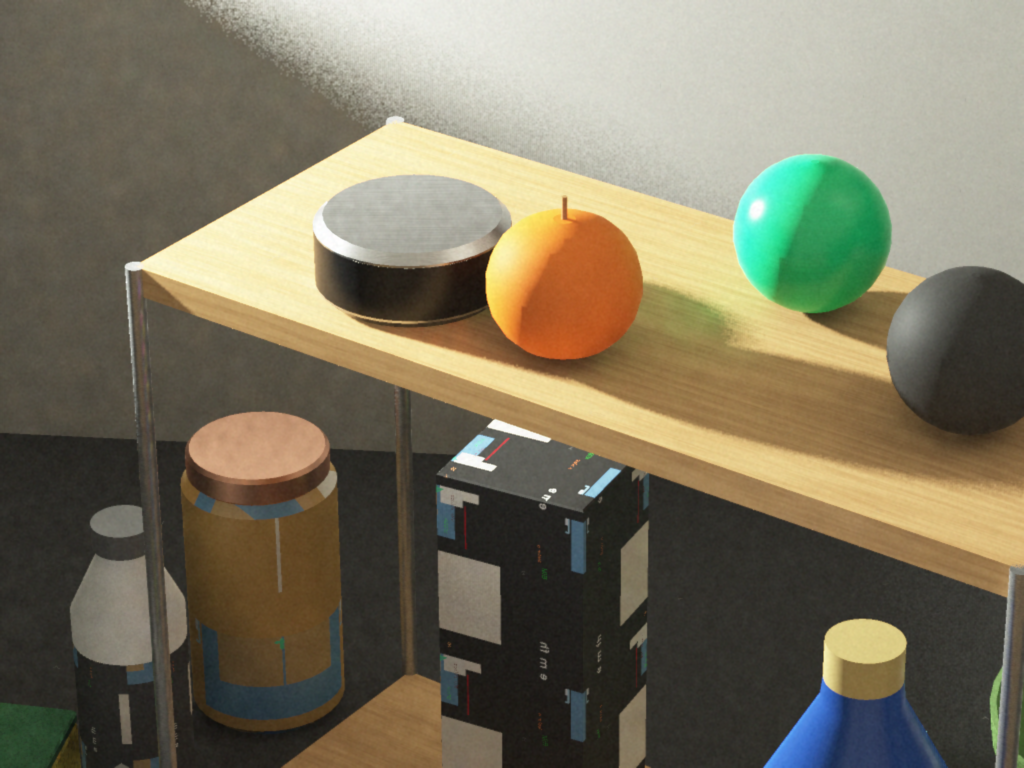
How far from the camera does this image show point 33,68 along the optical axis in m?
1.94

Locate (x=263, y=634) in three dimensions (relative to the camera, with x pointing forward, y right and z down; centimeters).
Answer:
(173.9, -12.5, 12.6)

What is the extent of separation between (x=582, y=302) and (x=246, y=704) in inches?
17.29

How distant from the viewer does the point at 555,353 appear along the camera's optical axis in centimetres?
141.9

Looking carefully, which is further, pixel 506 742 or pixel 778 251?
pixel 506 742

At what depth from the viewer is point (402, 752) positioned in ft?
5.69

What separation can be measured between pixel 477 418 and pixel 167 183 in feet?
0.74

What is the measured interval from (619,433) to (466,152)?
0.893 ft

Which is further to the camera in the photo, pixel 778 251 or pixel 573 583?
pixel 573 583

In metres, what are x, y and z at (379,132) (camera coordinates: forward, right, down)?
(1.637, -0.062, -0.119)

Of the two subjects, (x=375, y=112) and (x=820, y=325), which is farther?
(x=375, y=112)

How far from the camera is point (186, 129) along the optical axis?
6.373 ft

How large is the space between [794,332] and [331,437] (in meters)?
0.62

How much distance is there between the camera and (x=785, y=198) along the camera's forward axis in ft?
4.71

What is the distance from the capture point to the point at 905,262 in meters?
1.93

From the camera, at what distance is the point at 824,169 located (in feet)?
4.73

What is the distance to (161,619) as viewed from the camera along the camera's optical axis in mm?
1600
